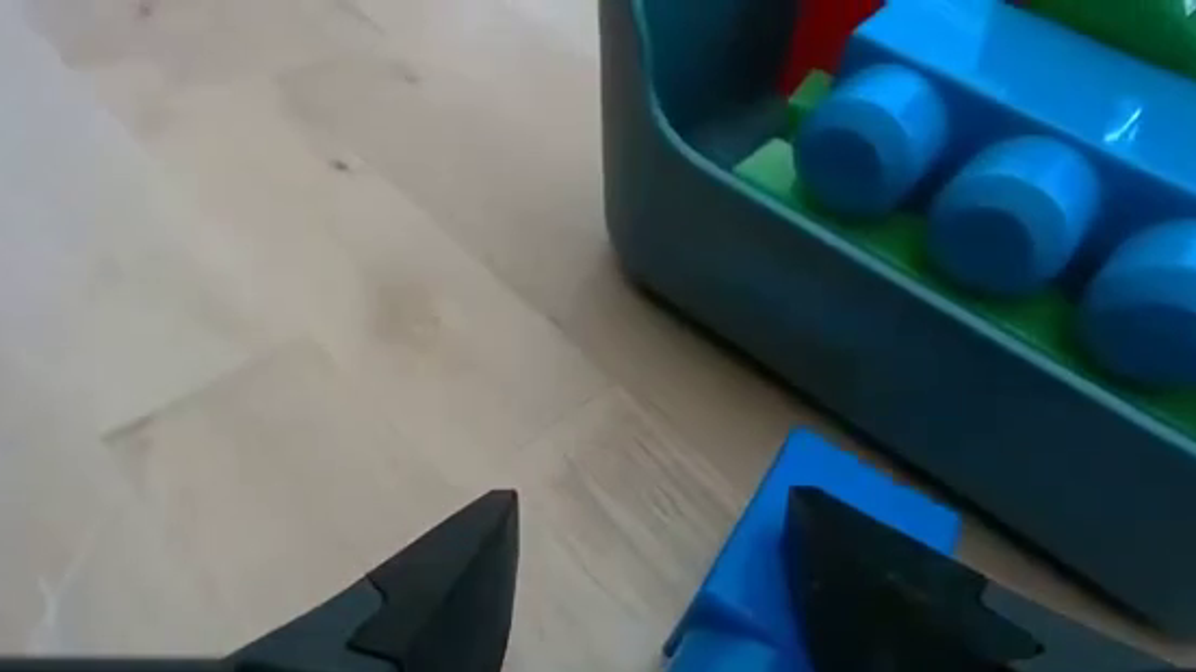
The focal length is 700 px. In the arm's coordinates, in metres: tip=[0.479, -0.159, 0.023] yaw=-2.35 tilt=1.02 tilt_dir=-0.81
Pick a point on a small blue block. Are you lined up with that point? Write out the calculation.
Small blue block: at (776, 608)
Where the gripper would land if lowered vertically: (632, 594)
Offset right in the picture ≈ 0.017 m
Offset up in the picture ≈ -0.014 m
Picture right, in the arm's axes = (cos(yaw), sin(yaw)) = (cos(-2.35), sin(-2.35)) = (-0.703, -0.711)
Picture up, in the arm's axes = (-sin(yaw), cos(yaw)) = (0.711, -0.703)
Move = offset right × picture right + offset up × picture up = 0.017 × (-0.703, -0.711) + (-0.014) × (0.711, -0.703) = (-0.022, -0.002) m
Goal = tip + move = (0.479, -0.159) + (-0.022, -0.002) = (0.457, -0.161) m
Length of the move = √((-0.022)² + (-0.002)²) = 0.022 m
Lined up (within 0.02 m)? 0.022 ≥ 0.02, so no
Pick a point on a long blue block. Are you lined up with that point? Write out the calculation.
Long blue block: at (1015, 207)
Where the gripper would land if lowered vertically: (632, 594)
Offset right in the picture ≈ 0.066 m
Offset up in the picture ≈ 0.053 m
Picture right, in the arm's axes = (cos(yaw), sin(yaw)) = (cos(-2.35), sin(-2.35)) = (-0.703, -0.711)
Picture up, in the arm's axes = (-sin(yaw), cos(yaw)) = (0.711, -0.703)
Move = offset right × picture right + offset up × picture up = 0.066 × (-0.703, -0.711) + 0.053 × (0.711, -0.703) = (-0.009, -0.084) m
Goal = tip + move = (0.479, -0.159) + (-0.009, -0.084) = (0.470, -0.243) m
Length of the move = √((-0.009)² + (-0.084)²) = 0.084 m
Lined up (within 0.02 m)? 0.084 ≥ 0.02, so no
